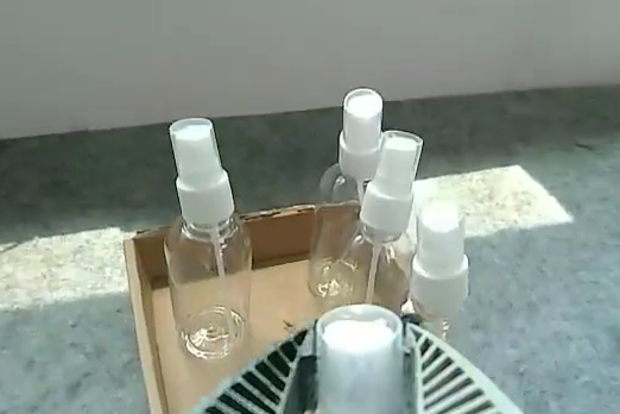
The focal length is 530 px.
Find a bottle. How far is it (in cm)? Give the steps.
Location: (207, 245)
Edges: (165, 243), (246, 233)
Span in pixels = √((246 − 165)² + (243 − 233)²) = 82 px
Actual span ≈ 3.7 cm
Distance = focal length × actual span ÷ span in pixels = 530 × 3.7 ÷ 82 = 23.9 cm
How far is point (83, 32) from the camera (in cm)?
37.0
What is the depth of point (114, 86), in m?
0.406
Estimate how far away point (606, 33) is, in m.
0.545
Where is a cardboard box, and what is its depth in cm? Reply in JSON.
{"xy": [178, 378], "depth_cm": 29.2}
